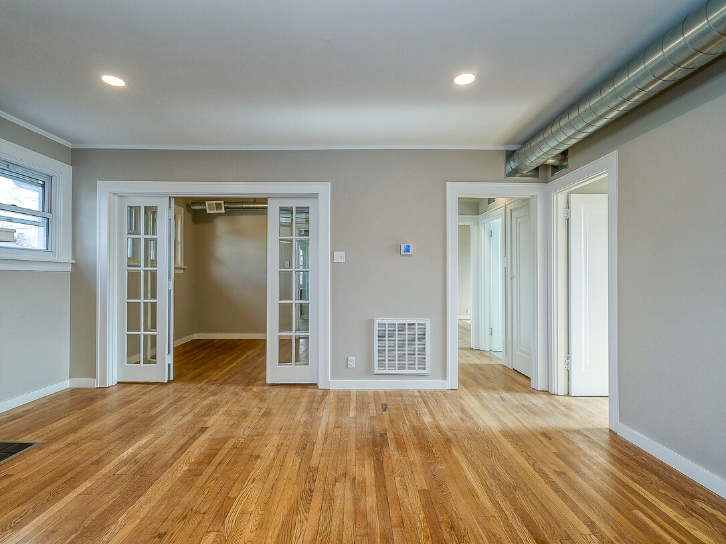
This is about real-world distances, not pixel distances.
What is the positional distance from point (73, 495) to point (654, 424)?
3504 mm

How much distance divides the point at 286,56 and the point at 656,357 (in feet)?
10.1

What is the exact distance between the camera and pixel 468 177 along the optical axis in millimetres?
4168

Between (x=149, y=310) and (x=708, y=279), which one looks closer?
(x=708, y=279)

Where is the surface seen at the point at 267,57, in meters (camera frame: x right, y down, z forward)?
(-0.61, -1.36, 2.45)

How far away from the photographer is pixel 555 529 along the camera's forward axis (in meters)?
1.81

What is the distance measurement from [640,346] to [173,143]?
4.52m

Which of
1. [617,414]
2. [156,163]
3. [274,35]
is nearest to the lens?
[274,35]

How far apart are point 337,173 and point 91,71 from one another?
87.8 inches

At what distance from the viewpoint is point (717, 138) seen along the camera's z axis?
2.18 meters

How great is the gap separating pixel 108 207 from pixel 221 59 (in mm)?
2515

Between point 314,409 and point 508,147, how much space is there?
3297 millimetres

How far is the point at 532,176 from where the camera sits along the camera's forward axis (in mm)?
4151

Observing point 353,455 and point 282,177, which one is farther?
point 282,177

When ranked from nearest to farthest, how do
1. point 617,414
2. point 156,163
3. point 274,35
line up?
point 274,35 → point 617,414 → point 156,163

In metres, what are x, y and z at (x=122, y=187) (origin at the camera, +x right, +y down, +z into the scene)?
(-2.58, -0.90, 4.07)

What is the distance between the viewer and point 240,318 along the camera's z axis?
7117 millimetres

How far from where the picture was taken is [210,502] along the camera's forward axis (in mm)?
1978

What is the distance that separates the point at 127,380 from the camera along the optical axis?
13.8 feet

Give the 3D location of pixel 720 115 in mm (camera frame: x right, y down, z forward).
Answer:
(1922, -840, 2162)

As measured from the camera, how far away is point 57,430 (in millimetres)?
2883

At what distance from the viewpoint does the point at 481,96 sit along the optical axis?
9.92ft

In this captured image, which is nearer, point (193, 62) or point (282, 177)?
point (193, 62)
